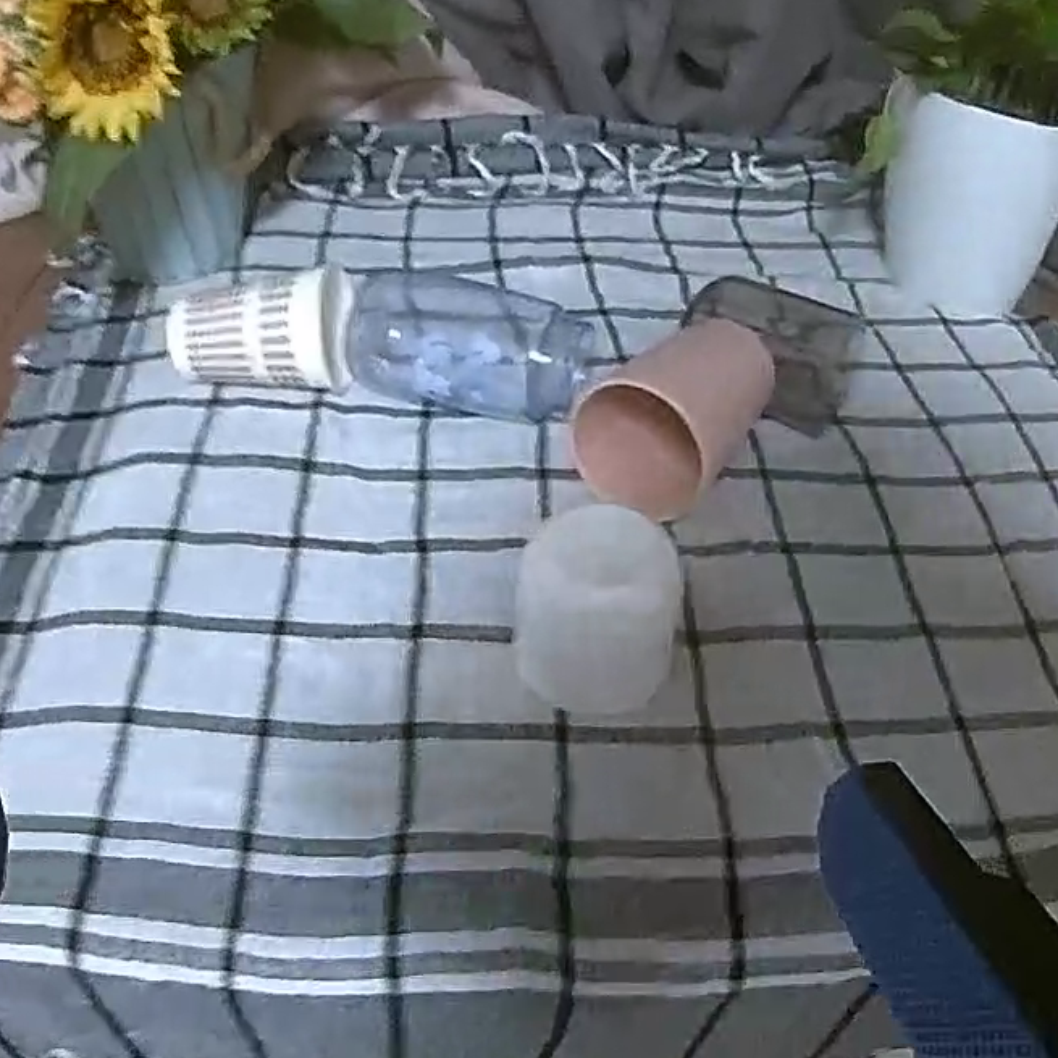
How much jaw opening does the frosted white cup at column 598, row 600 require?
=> Around 6.0 centimeters
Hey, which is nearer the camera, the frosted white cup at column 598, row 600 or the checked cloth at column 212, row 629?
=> The frosted white cup
